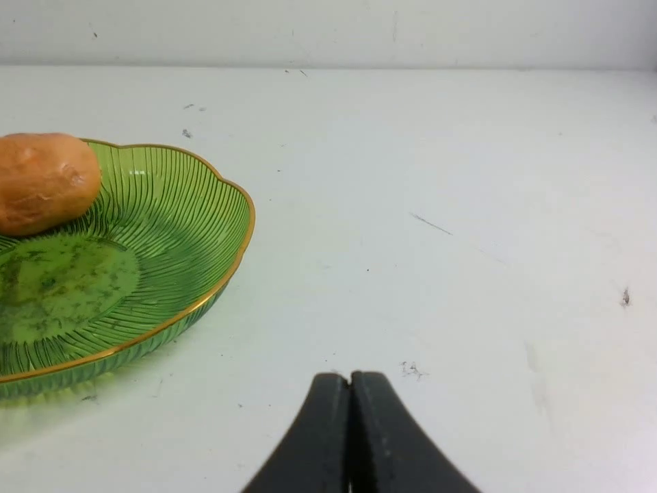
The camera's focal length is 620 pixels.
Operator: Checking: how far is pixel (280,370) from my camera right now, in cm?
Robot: 32.7cm
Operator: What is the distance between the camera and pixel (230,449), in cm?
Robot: 28.3cm
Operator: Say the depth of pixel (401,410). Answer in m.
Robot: 0.096m
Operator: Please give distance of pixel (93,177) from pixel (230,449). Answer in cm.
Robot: 22.9cm
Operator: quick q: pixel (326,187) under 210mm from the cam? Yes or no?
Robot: No
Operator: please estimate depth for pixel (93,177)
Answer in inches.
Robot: 16.7in
